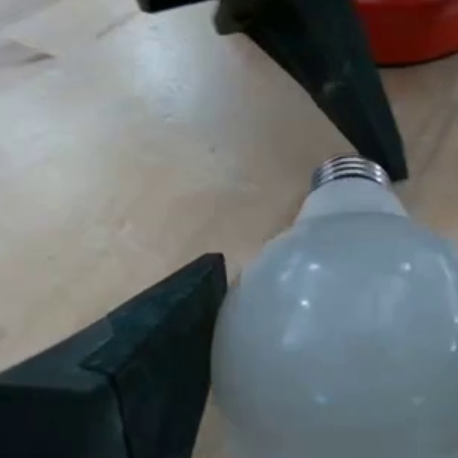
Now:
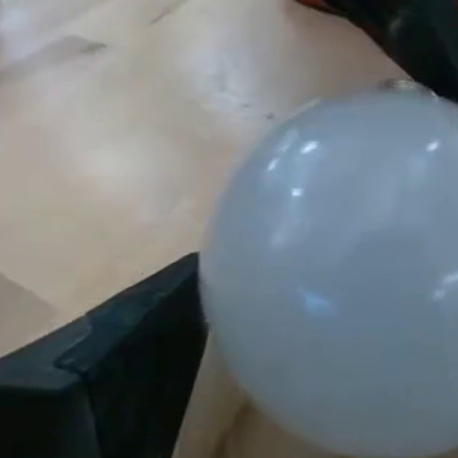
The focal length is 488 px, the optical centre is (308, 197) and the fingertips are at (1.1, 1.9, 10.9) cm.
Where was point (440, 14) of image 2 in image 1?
[365, 91]
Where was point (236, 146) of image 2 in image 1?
[179, 175]
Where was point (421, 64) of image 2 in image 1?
[348, 124]
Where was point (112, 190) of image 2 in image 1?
[60, 207]
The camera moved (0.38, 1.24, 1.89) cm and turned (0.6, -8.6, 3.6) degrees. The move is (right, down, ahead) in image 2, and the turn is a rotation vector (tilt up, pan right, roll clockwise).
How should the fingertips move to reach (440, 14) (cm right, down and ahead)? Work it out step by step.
Match in image 1: (365, 91)
Lens distortion: small
With the camera's turn undone = (365, 91) rotated by (-0.6, 8.6, -3.6) degrees = (434, 88)
Shift in y = 88 − 14 = 74 px
Pixels from centre = 88 − 197 = -109 px
Depth = (focal length × move down − pixels from centre × move ahead) ÷ shift = (488 × 1.24 − (-109) × 1.89) ÷ 74 = (605.12 − (-206.01)) ÷ 74 = 811.13 ÷ 74 = 11.0 cm
Right of the camera = (x − centre x) × depth ÷ focal length = (440 − 308) × 11.0 ÷ 488 = 3.0 cm
Down from the camera = (y − centre y) × depth ÷ focal length = (14 − 197) × 11.0 ÷ 488 = -4.1 cm
From the fingertips = (right, down, depth) − fingertips = (3.0, -4.1, 11.0) − (1.1, 1.9, 10.9) = (1.9, -6.0, 0.1) cm
Would the fingertips close on that exact spot? no
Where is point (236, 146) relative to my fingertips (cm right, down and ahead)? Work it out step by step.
Match in image 1: (179, 175)
Lens distortion: small
With the camera's turn undone = (179, 175) rotated by (-0.6, 8.6, -3.6) degrees = (254, 186)
Shift in y = 186 − 146 = 40 px
Pixels from centre = 186 − 197 = -11 px
Depth = (focal length × move down − pixels from centre × move ahead) ÷ shift = (488 × 1.24 − (-11) × 1.89) ÷ 40 = (605.12 − (-20.79)) ÷ 40 = 625.91 ÷ 40 = 15.6 cm
Right of the camera = (x − centre x) × depth ÷ focal length = (236 − 308) × 15.6 ÷ 488 = -2.3 cm
Down from the camera = (y − centre y) × depth ÷ focal length = (146 − 197) × 15.6 ÷ 488 = -1.6 cm
From the fingertips = (right, down, depth) − fingertips = (-2.3, -1.6, 15.6) − (1.1, 1.9, 10.9) = (-3.4, -3.5, 4.7) cm
Would the fingertips close on that exact spot? no
